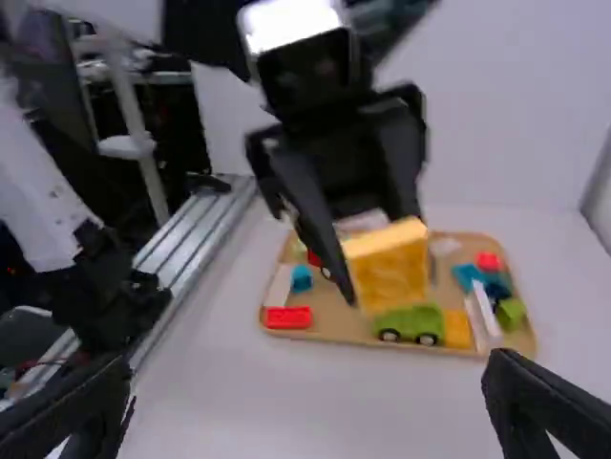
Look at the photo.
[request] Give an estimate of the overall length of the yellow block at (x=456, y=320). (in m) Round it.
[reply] Around 0.06 metres.
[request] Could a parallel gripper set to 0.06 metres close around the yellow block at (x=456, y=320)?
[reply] Yep.
